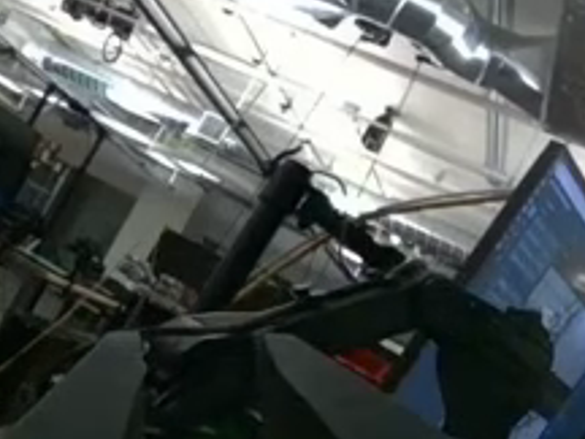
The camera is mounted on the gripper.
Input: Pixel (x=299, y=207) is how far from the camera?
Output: 1333 mm.
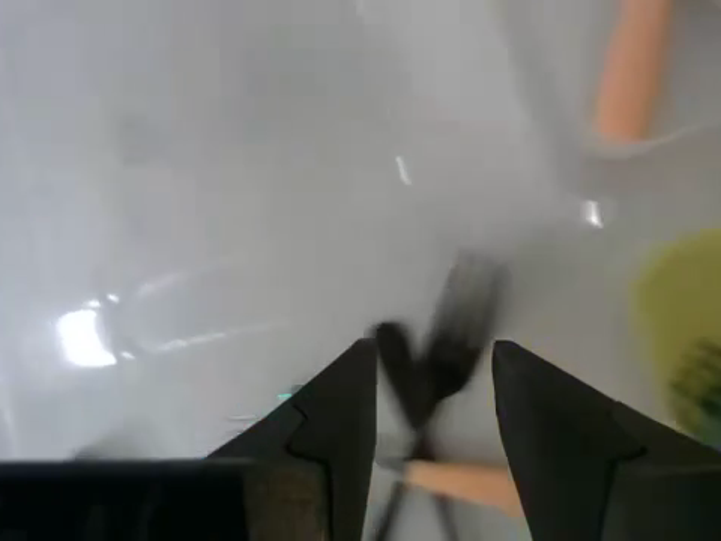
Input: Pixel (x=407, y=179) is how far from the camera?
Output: 222 mm.
